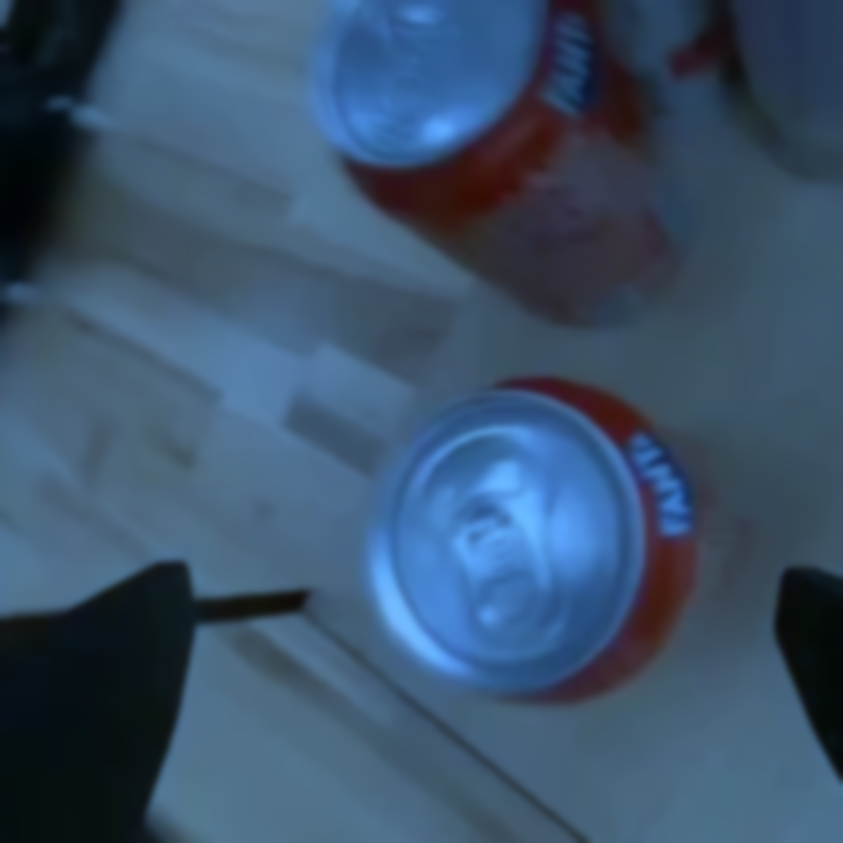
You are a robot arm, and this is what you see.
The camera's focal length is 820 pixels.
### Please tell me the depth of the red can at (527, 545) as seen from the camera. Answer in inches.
approx. 6 in

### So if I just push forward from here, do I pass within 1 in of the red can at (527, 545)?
yep

